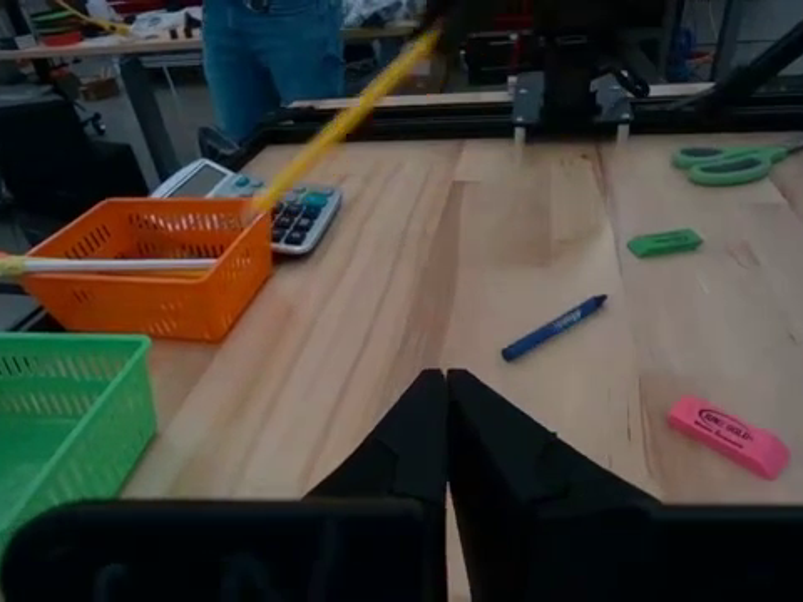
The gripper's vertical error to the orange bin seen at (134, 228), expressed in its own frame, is 0.03 metres down.
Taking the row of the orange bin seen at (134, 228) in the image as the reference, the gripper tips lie below it.
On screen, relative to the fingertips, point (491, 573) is lower.
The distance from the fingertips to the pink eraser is 0.21 metres.
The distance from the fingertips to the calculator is 0.39 metres.
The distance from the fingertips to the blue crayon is 0.22 metres.
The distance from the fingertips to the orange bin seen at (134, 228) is 0.41 metres.
